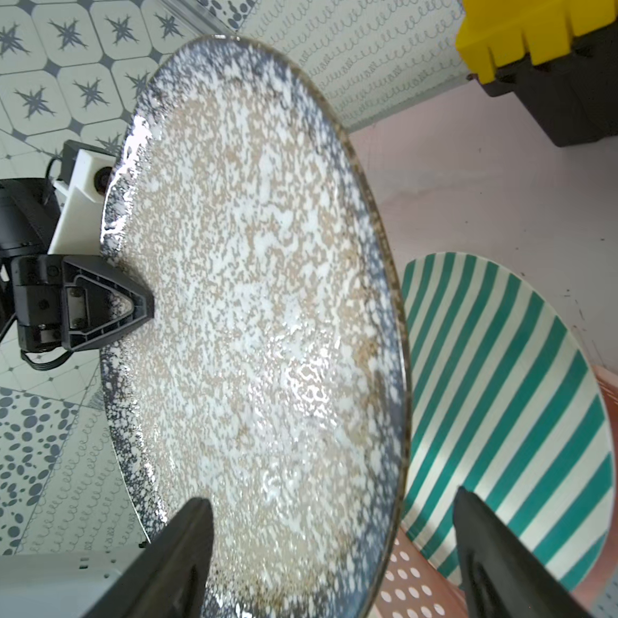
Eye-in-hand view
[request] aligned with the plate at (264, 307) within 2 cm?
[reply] No
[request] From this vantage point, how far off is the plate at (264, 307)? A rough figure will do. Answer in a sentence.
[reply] Measured from the camera, the plate at (264, 307) is 16 cm away.
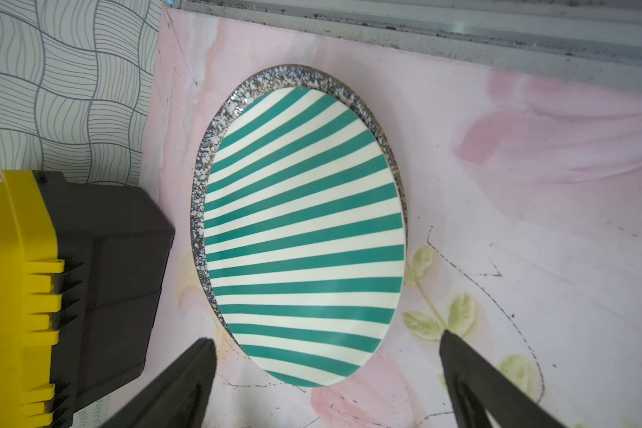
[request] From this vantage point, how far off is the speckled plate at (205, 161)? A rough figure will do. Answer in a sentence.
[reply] Measured from the camera, the speckled plate at (205, 161) is 30 cm away.
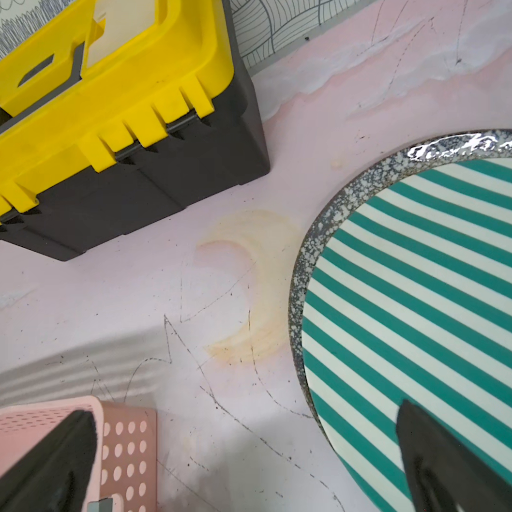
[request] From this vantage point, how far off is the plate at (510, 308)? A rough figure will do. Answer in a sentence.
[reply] Measured from the camera, the plate at (510, 308) is 22 cm away.
